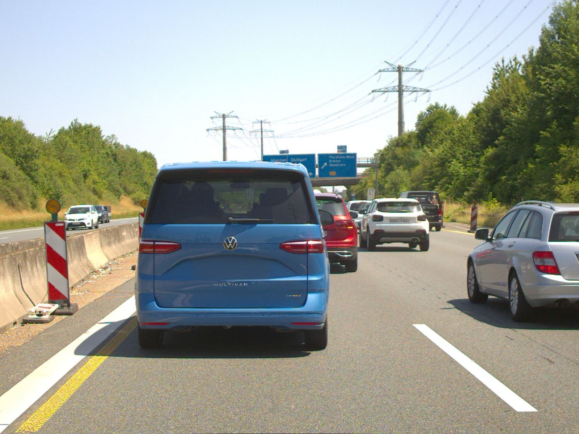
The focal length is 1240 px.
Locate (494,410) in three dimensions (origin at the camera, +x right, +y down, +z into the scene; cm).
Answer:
(148, 139, 900)

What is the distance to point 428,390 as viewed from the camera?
9.84 meters

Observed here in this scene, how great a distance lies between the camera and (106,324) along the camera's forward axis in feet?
48.4

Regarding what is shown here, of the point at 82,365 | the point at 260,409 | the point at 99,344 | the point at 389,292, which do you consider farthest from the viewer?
the point at 389,292

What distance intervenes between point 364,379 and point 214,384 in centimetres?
127

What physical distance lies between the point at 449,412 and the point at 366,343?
13.7 ft

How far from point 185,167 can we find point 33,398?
328 cm

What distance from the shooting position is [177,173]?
1163cm

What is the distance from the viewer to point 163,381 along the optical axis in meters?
10.2

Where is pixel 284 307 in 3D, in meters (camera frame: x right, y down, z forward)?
(-0.05, 0.84, 11.57)

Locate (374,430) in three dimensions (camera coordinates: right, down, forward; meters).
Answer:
(0.56, 1.40, 8.18)

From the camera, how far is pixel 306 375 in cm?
1056

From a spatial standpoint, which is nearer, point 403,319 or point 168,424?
point 168,424

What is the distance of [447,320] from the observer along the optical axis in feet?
50.2

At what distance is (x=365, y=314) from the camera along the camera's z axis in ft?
53.1

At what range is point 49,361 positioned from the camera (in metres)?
11.4

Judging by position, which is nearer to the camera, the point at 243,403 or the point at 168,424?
the point at 168,424

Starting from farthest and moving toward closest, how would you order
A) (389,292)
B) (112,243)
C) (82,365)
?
(112,243), (389,292), (82,365)

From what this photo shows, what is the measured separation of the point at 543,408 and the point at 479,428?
935 mm

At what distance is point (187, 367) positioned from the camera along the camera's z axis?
11034 mm

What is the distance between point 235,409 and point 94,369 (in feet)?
8.14

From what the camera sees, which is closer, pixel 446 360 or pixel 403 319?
pixel 446 360

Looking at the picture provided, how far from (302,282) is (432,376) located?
1671 millimetres
